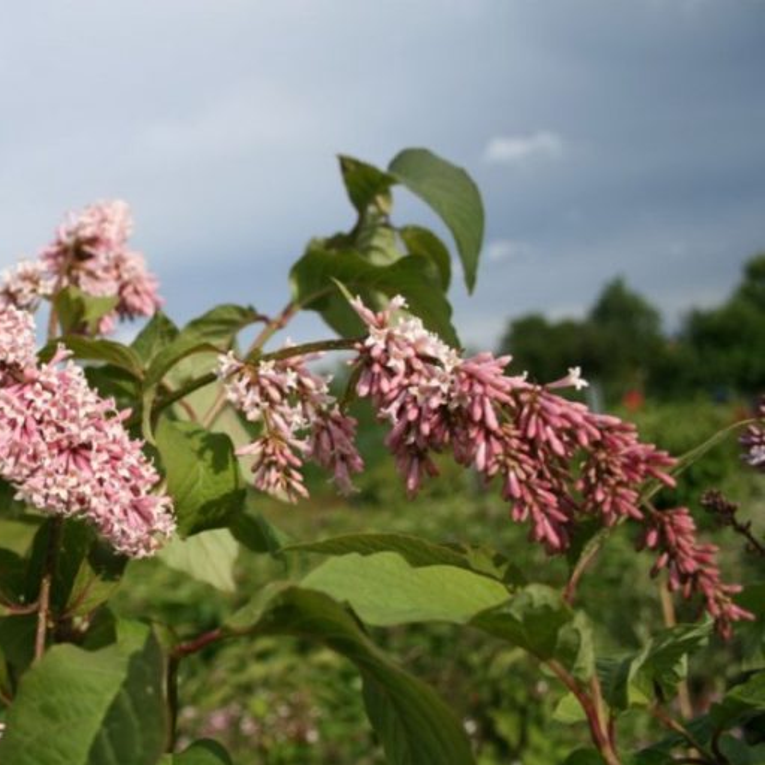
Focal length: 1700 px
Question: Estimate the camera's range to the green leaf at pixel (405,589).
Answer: Around 56.3 centimetres

